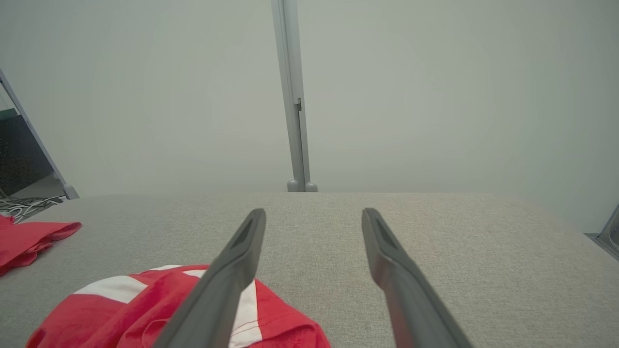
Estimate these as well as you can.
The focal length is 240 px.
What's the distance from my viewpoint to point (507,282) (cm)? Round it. 25 cm
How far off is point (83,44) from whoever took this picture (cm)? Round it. 68 cm
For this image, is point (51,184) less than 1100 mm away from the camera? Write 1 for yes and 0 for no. 0
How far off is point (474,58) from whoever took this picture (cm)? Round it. 55 cm
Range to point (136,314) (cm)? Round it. 19 cm
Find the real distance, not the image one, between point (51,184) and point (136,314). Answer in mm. 2303 mm
